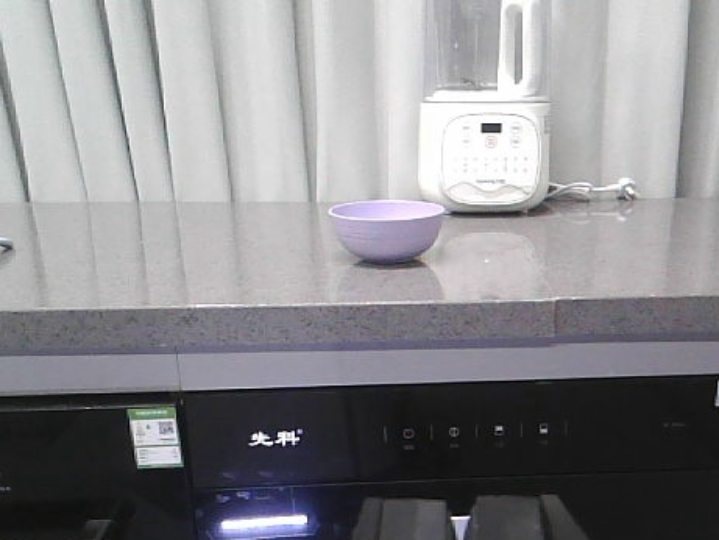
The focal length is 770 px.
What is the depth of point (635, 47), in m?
1.307
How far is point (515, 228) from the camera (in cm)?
110.1
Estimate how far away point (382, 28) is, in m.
1.271
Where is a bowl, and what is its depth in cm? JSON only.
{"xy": [378, 230], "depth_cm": 84.1}
